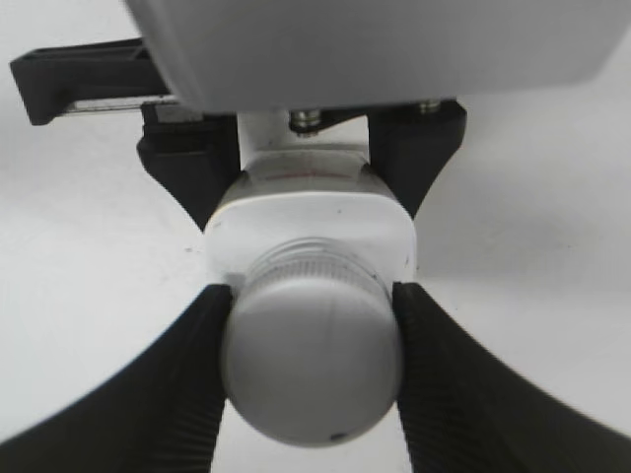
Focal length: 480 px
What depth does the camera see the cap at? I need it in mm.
94
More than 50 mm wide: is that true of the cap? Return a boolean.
False
